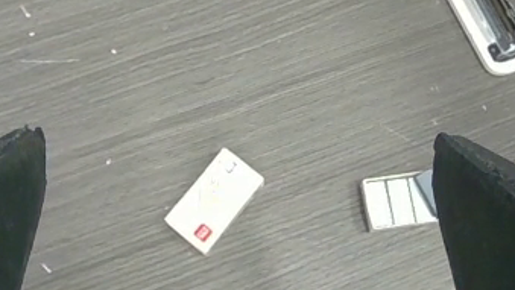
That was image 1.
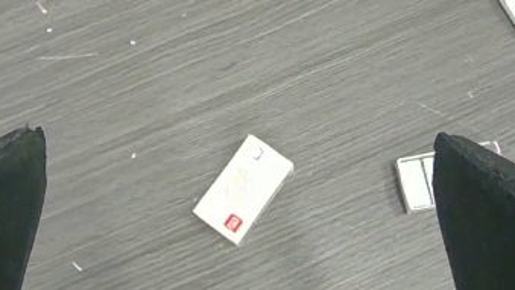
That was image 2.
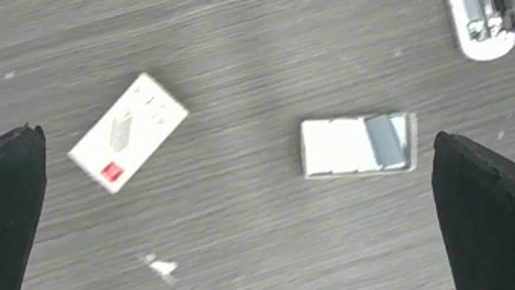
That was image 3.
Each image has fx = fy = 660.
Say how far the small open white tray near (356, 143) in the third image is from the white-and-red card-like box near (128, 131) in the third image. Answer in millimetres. about 116 mm
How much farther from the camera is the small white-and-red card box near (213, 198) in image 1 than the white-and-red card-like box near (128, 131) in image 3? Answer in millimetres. 52 mm
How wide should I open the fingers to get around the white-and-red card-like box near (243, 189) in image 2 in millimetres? about 31 mm
